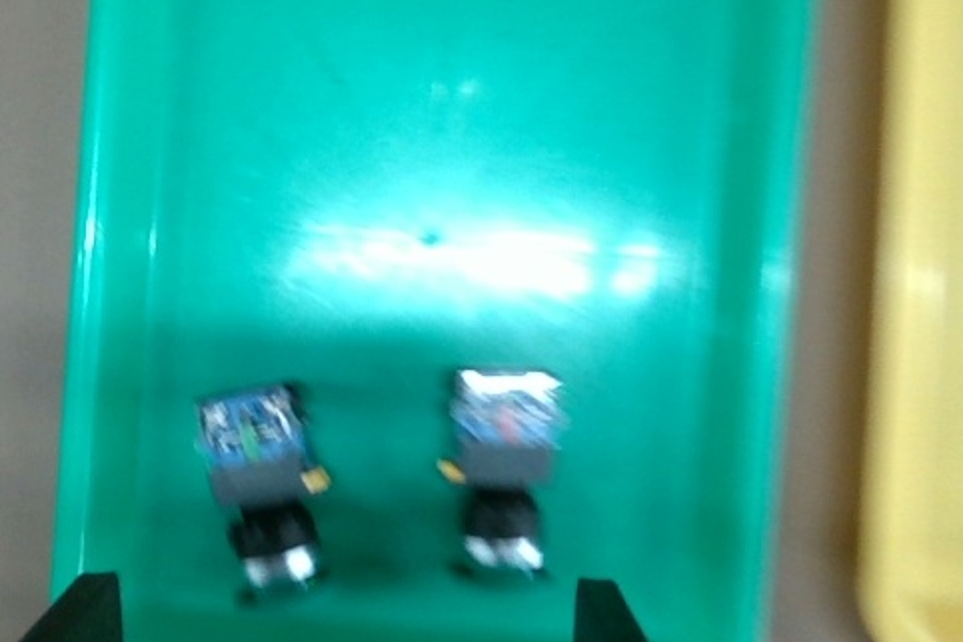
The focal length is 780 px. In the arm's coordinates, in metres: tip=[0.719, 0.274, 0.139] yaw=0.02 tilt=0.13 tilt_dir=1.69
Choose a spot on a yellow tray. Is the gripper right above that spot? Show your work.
Yellow tray: at (950, 583)
Spot straight below the gripper: (380, 479)
Gap right in the image ≈ 0.217 m
Gap up in the image ≈ -0.042 m
Image right, in the arm's axes = (cos(yaw), sin(yaw)) = (cos(0.02), sin(0.02)) = (1.000, 0.020)
Image up, in the arm's axes = (-sin(yaw), cos(yaw)) = (-0.020, 1.000)
Move = gap right × image right + gap up × image up = 0.217 × (1.000, 0.020) + (-0.042) × (-0.020, 1.000) = (0.218, -0.038) m
Goal = tip + move = (0.719, 0.274) + (0.218, -0.038) = (0.937, 0.236) m
Length of the move = √(0.218² + (-0.038)²) = 0.221 m
Lined up (within 0.02 m)? 0.221 ≥ 0.02, so no
